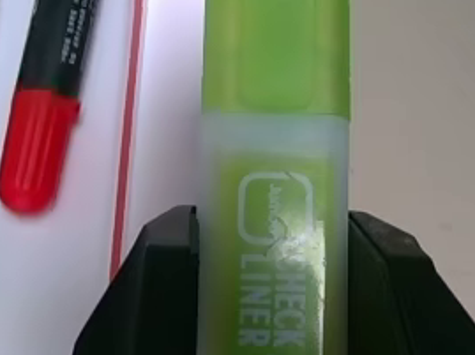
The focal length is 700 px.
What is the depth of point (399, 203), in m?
0.186
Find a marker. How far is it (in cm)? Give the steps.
Position in the image: (46, 99)
Endpoints: (35, 9), (92, 20)
Size in the image = sqrt((92 - 35)^2 + (20 - 9)^2) = 58 px
Actual size ≈ 1.6 cm
Distance from the camera = focal length * actual size / size in the image = 700 * 1.6 / 58 = 19.3 cm
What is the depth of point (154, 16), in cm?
20.3
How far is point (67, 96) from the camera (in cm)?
19.2
